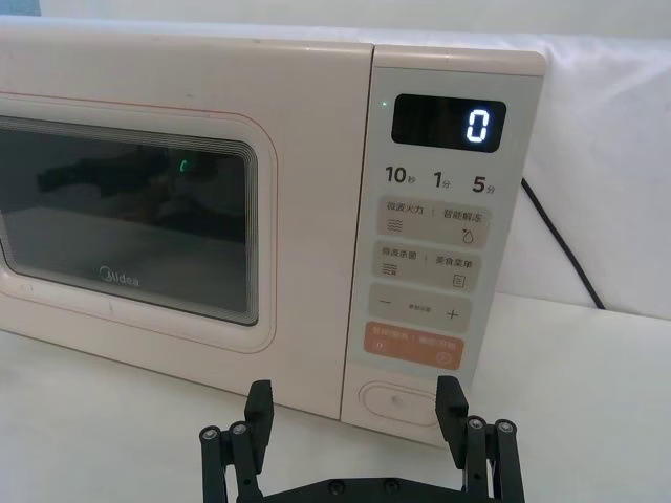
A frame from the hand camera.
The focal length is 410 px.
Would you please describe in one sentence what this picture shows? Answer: A pale pink Midea microwave with a lit digital display stands on a white surface, with a black gripper's two fingers in the foreground.
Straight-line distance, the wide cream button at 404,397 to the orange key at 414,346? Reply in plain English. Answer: Straight-line distance, the wide cream button at 404,397 to the orange key at 414,346: 4.1cm.
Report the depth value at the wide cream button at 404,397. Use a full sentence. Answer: In this image, the depth of the wide cream button at 404,397 is roughly 27.1cm.
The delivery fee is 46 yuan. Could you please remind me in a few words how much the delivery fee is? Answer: 46 yuan
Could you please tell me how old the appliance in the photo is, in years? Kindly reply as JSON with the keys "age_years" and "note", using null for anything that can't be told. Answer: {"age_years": null, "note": "The appliance's age can't be told from the photo."}
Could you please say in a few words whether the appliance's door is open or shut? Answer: It is shut.
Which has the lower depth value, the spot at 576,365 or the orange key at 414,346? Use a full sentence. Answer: Weighing the spot at 576,365 against the orange key at 414,346 for camera distance, the nearer is the orange key at 414,346.
